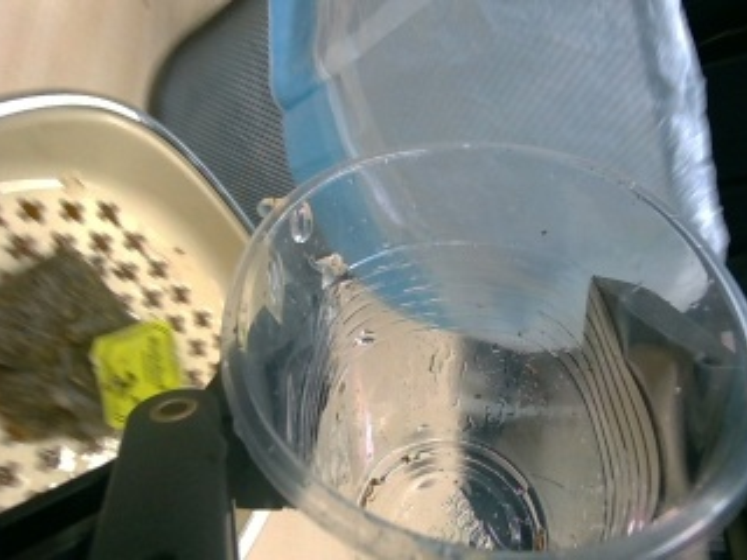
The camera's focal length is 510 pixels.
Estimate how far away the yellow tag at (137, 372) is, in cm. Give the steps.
Physical size ≈ 3.0 cm
Edges: (98, 385), (181, 359)
Size in the image = √((181 − 98)² + (385 − 359)²) = 87 px
Depth = focal length × physical size / size in the image = 510 × 3.0 / 87 = 17.6 cm
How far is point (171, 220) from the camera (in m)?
0.18
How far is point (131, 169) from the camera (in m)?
0.16
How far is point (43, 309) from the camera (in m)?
0.15
